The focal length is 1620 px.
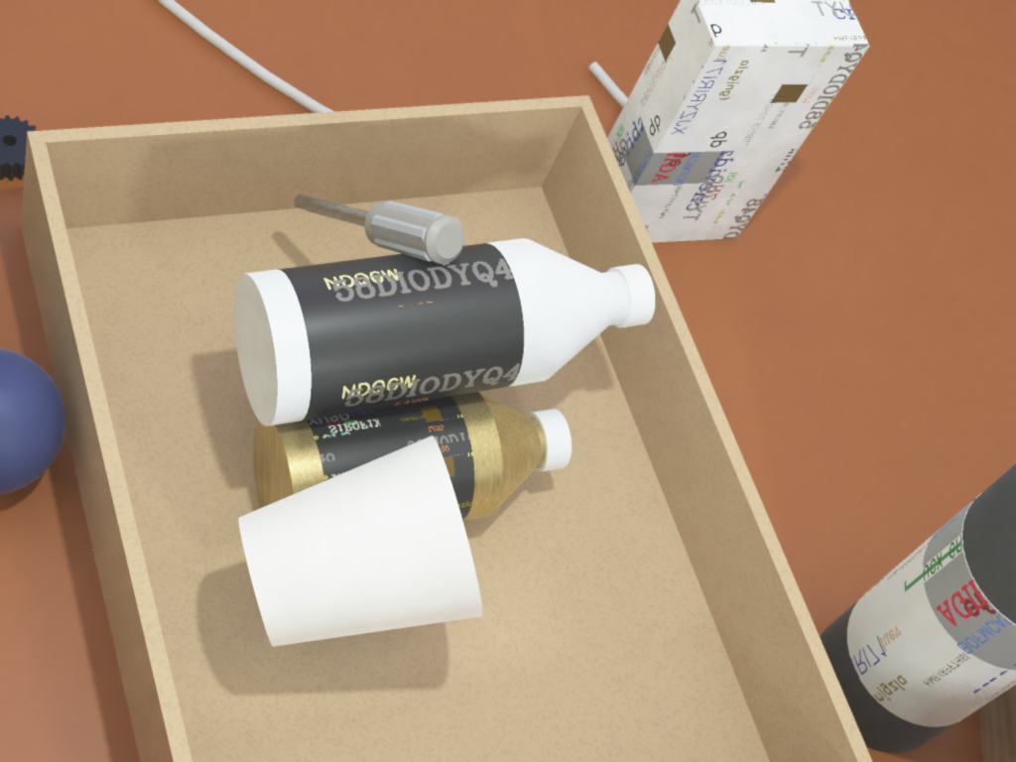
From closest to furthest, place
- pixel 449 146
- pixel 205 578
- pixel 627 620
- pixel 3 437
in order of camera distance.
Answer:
pixel 3 437 → pixel 205 578 → pixel 627 620 → pixel 449 146

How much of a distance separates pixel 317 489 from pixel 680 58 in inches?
11.94

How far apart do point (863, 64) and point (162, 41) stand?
46.5cm

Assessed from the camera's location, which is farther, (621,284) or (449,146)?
(449,146)

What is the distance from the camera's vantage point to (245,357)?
74.6 centimetres

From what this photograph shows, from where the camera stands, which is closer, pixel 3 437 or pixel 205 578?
pixel 3 437

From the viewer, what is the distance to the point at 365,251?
878mm

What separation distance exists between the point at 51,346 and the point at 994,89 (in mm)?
668

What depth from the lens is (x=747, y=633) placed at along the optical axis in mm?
793

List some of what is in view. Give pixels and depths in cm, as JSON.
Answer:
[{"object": "bottle", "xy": [422, 326], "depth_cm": 72.1}, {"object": "box", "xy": [728, 108], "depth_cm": 84.5}]

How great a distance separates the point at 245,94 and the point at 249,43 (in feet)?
0.129

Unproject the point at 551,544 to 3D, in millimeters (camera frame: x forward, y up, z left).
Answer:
(817, -82, -22)

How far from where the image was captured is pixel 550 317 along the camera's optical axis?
74.6 centimetres

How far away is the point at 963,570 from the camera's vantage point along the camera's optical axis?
703mm

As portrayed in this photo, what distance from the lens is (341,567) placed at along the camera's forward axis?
67.1 centimetres

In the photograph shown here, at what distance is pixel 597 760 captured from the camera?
0.763m

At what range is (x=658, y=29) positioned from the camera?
1.042 meters

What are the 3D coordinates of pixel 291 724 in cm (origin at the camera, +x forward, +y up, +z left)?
(72.9, -15.5, 9.8)
